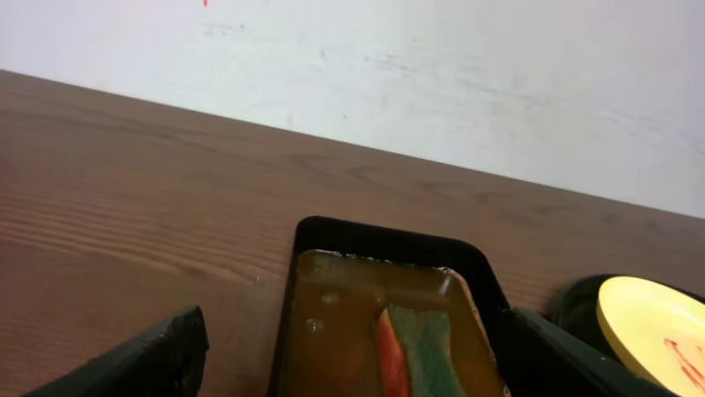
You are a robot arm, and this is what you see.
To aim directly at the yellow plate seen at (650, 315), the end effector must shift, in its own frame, down.
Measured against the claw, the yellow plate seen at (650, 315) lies right.
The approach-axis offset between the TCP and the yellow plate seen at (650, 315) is 217 millimeters.
